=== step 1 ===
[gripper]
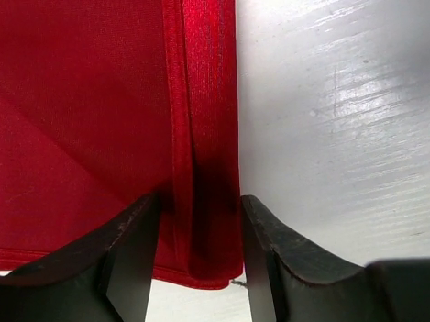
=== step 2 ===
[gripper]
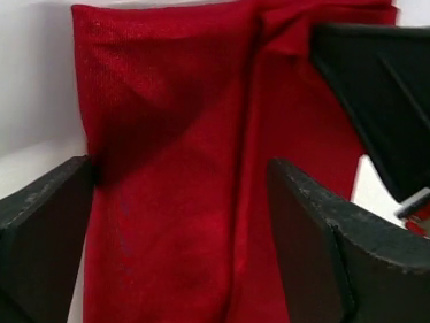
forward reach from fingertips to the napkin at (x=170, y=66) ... 40 mm.
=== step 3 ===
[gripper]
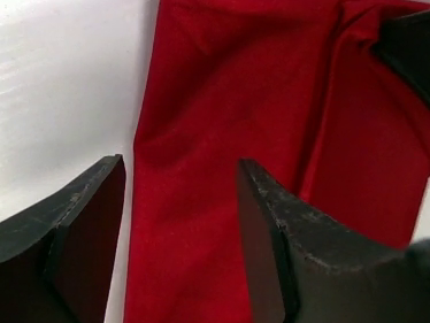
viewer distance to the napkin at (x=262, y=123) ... 202 mm.
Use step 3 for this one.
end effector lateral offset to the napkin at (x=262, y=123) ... Right: 36 mm.
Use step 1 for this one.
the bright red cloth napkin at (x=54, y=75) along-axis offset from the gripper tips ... 41 mm.
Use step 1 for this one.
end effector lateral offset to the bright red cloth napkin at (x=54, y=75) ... Left: 60 mm.
